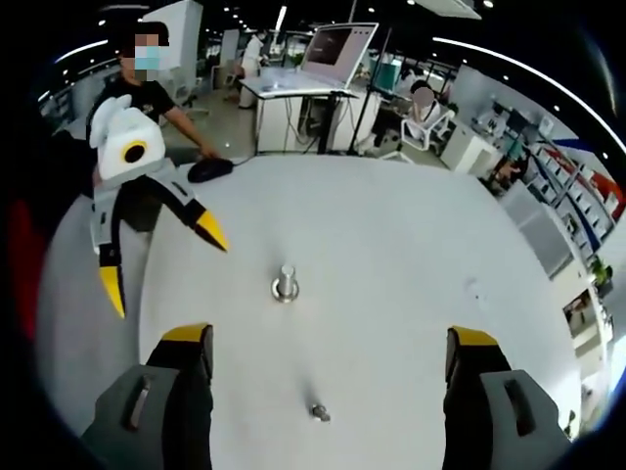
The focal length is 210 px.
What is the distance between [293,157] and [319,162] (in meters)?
0.07

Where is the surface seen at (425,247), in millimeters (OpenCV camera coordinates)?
(212, 17, 383)

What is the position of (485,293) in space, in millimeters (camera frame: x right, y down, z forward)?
(356, 117, 334)

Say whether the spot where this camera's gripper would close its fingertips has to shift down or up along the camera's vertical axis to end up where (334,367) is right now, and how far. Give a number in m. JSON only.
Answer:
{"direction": "down", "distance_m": 0.095}

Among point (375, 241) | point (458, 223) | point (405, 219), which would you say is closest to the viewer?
point (375, 241)

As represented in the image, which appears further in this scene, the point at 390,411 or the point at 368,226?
the point at 368,226

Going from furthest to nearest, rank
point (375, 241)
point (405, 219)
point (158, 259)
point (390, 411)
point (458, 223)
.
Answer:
point (458, 223) → point (405, 219) → point (375, 241) → point (158, 259) → point (390, 411)

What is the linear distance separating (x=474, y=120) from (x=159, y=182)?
15.012 feet

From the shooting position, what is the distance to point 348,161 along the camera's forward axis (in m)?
0.54

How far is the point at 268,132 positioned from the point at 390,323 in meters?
2.00

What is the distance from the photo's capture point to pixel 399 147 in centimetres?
211.0

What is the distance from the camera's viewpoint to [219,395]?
0.17m

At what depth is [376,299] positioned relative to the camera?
0.955 feet

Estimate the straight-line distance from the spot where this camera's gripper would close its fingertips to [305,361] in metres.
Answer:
0.13

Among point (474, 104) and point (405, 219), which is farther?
point (474, 104)

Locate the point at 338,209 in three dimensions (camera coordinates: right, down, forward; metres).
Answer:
(0.035, -0.059, 0.403)

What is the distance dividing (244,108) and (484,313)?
368.1 cm

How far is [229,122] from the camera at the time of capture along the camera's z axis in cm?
232.7

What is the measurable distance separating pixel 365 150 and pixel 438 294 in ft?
6.84

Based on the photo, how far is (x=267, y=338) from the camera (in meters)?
0.23

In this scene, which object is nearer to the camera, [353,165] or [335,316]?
[335,316]

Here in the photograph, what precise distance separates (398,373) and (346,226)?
26.1 cm

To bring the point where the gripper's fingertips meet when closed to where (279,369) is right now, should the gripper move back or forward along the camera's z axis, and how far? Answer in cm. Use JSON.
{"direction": "forward", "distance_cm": 8.0}

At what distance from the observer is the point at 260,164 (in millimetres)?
460

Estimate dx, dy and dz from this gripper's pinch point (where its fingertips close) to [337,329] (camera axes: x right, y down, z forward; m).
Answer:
(0.018, 0.056, 0.127)

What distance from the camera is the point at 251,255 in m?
0.30

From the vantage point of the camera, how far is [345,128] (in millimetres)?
1810
